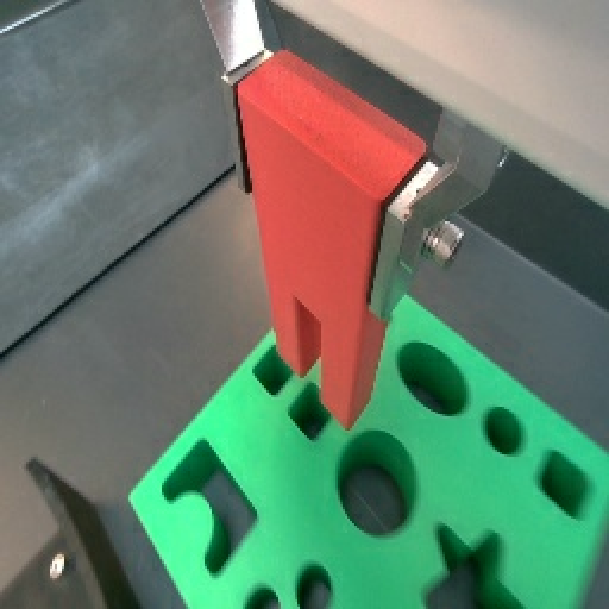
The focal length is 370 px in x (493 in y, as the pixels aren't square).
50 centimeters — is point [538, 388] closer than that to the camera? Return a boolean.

True

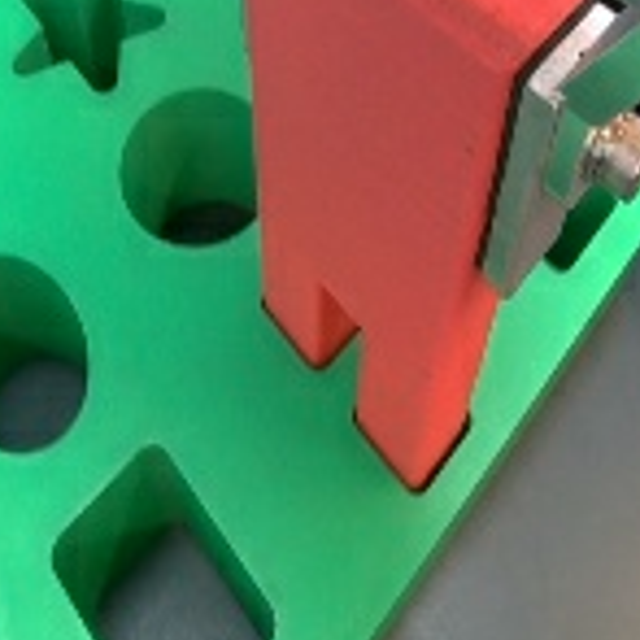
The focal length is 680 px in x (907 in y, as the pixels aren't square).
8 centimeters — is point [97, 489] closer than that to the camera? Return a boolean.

False

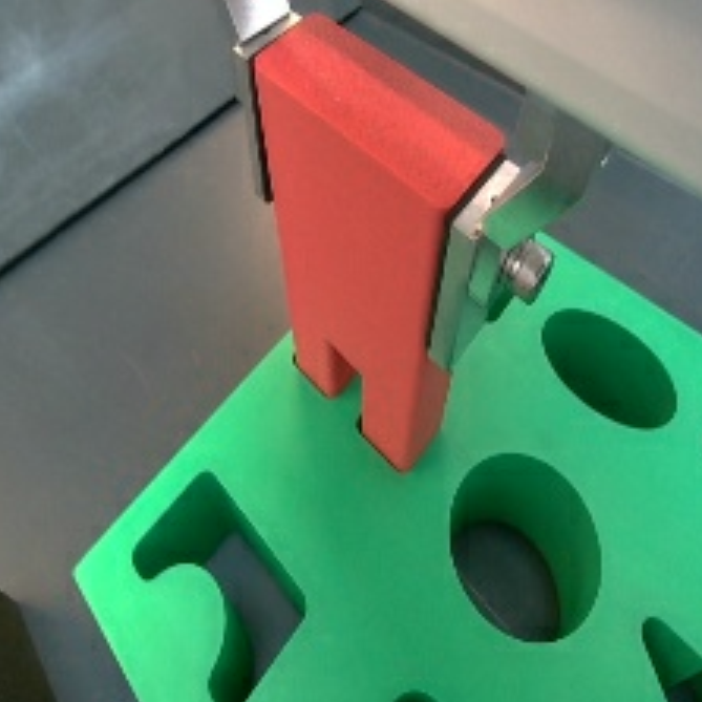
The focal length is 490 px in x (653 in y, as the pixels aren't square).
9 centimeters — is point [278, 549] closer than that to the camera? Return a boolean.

False

